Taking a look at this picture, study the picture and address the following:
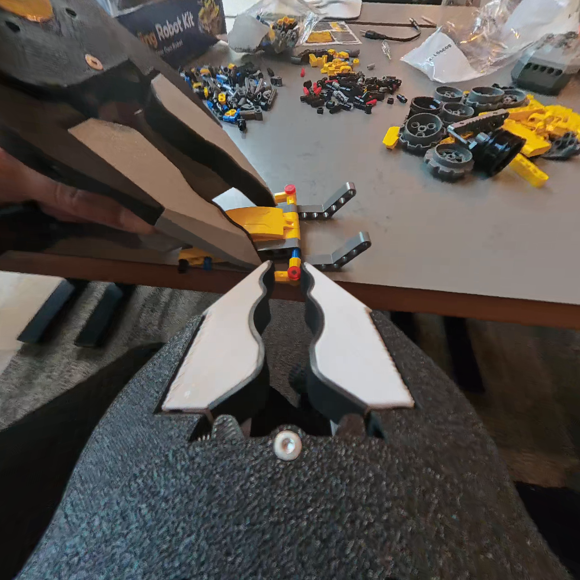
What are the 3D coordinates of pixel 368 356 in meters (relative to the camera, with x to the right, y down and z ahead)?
(0.025, 0.021, 0.077)

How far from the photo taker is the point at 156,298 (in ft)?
2.988

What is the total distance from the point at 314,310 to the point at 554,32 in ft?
1.631

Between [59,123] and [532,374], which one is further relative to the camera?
[532,374]

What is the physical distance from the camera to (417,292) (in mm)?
157

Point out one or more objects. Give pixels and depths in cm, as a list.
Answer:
- grey block [542, 72]: 29.2 cm
- dark box [175, 31]: 31.0 cm

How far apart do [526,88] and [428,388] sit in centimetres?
46.0

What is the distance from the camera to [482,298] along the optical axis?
0.505ft

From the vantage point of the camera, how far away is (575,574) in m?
0.319

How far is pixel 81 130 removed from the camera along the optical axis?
0.094 meters

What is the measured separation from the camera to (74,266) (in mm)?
174

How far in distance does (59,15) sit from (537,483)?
3.616 ft

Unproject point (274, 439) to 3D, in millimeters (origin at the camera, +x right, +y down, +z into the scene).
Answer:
(-4, 34, 55)

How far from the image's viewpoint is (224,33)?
1.255 feet

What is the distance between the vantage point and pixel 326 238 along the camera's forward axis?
175 millimetres

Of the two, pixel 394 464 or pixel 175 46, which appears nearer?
pixel 394 464

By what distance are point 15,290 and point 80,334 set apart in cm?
40.0

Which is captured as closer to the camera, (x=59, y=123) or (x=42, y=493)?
(x=59, y=123)
